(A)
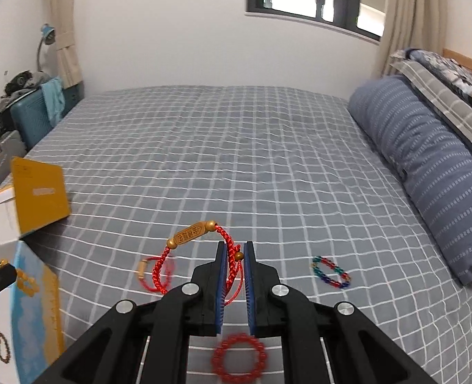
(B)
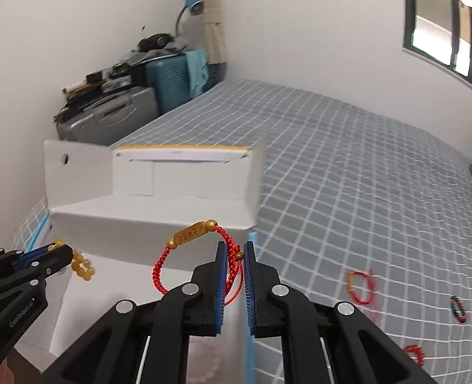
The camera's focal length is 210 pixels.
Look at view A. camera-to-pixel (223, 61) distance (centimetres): 88.2
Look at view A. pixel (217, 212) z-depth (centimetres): 41.4
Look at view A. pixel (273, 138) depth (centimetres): 67.2
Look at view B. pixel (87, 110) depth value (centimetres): 63.6
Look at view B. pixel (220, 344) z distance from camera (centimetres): 23.0
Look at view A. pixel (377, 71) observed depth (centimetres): 75.9
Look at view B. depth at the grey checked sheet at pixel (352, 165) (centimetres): 58.0
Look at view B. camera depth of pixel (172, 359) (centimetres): 4.0
